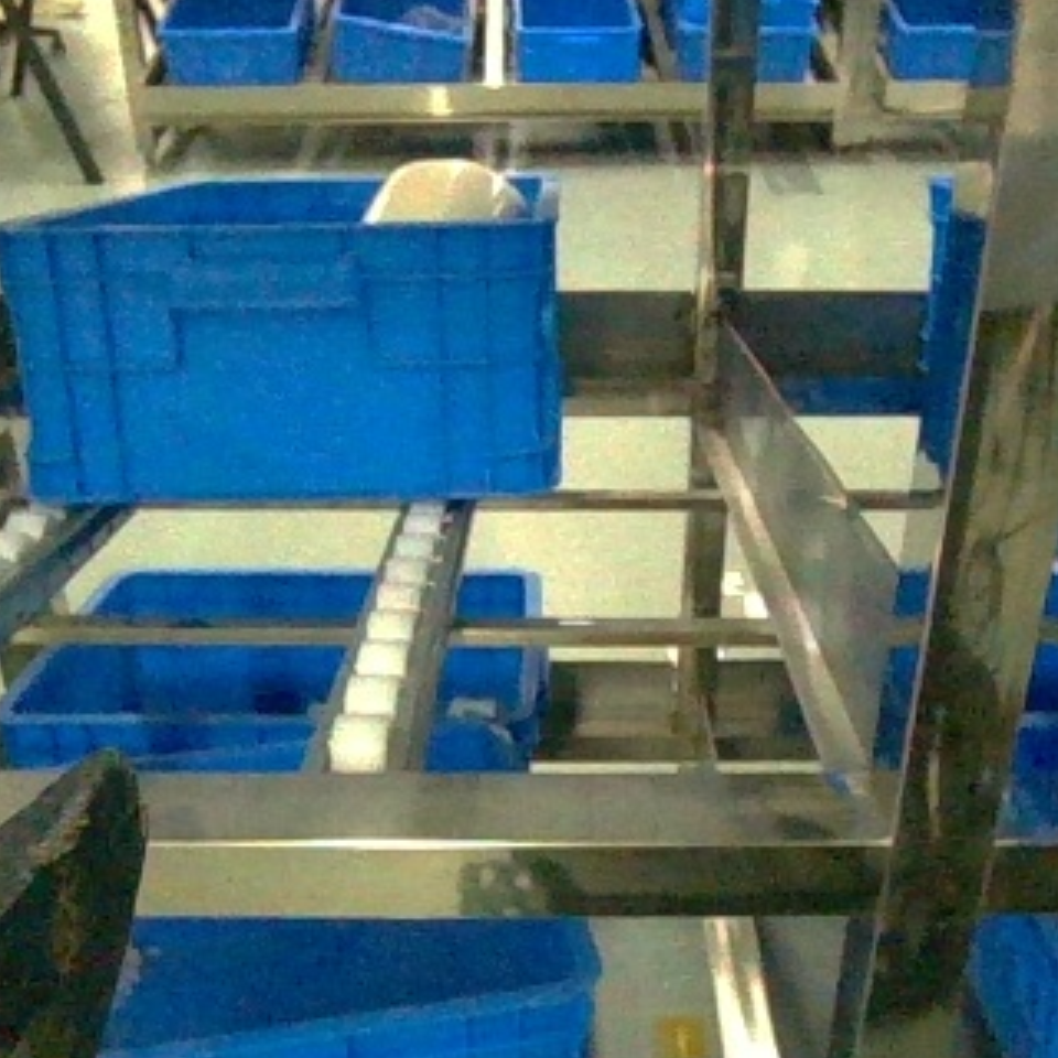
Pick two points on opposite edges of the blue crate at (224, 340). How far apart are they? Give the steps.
True size: about 30.2 cm
Edges: (16, 344), (552, 334)
Size in the image = sqrt((552 - 16)^2 + (344 - 334)^2) = 536 px
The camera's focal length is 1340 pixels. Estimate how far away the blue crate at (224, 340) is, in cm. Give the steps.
Depth = focal length * true size / size in the image = 1340 * 30.2 / 536 = 75.5 cm
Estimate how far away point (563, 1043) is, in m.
0.728
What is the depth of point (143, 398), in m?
0.763
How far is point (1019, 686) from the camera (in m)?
0.439
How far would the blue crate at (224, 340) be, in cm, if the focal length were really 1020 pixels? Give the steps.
Depth = focal length * true size / size in the image = 1020 * 30.2 / 536 = 57.5 cm
